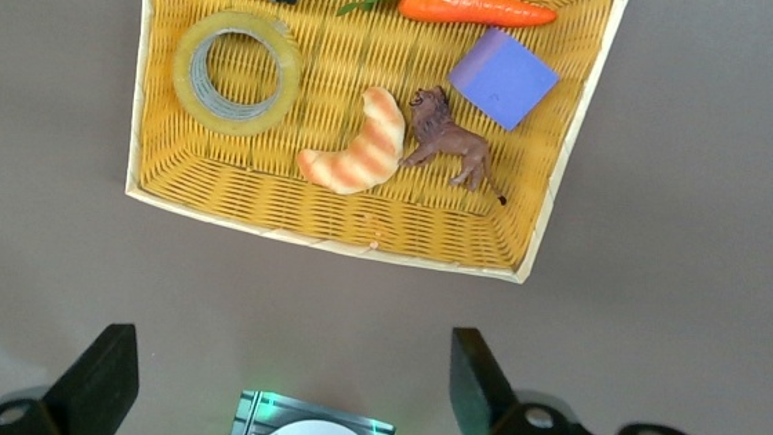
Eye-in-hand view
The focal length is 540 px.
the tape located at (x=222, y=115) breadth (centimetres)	10.9
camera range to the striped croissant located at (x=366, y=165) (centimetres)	49.9
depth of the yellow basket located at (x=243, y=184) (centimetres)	53.4
